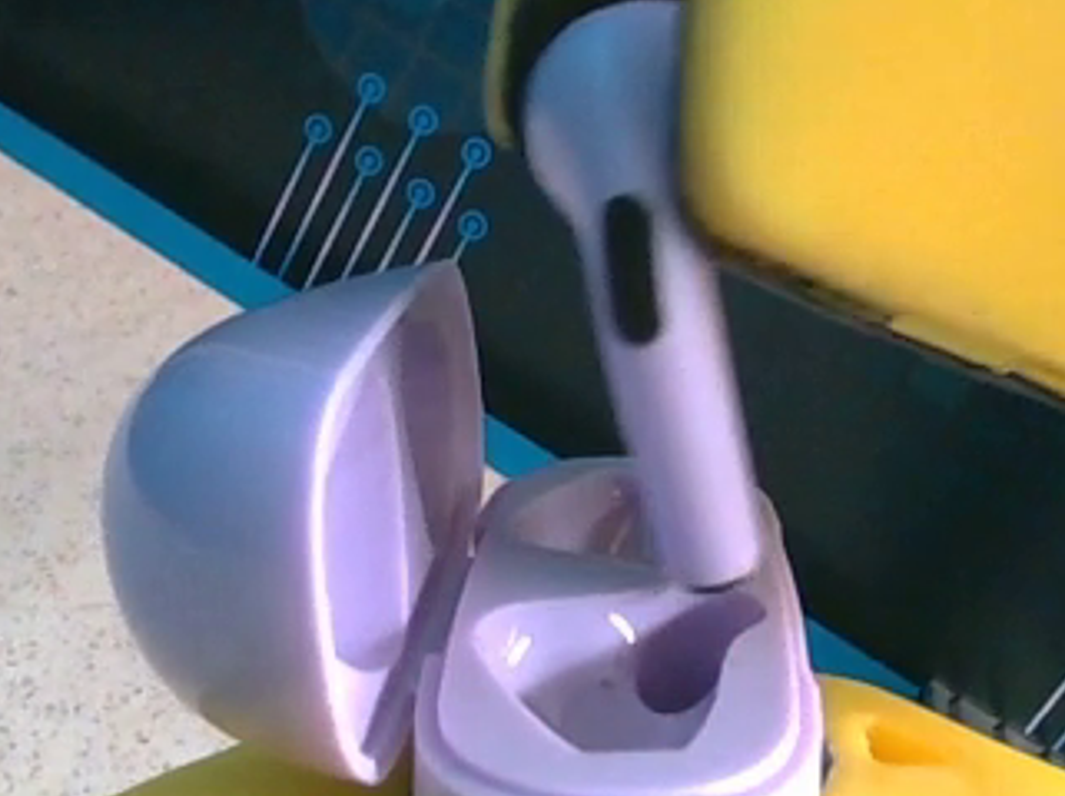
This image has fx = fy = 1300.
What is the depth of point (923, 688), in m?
0.74
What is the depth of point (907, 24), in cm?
6.2
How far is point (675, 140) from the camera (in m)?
0.07
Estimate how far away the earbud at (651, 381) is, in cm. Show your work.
True span ≈ 3.3 cm
Edge pixels: (591, 15), (685, 585)
Span in pixels = √((685 - 591)² + (585 - 15)²) = 578 px
Depth = focal length · true span / span in pixels = 1300 · 3.3 / 578 = 7.4 cm
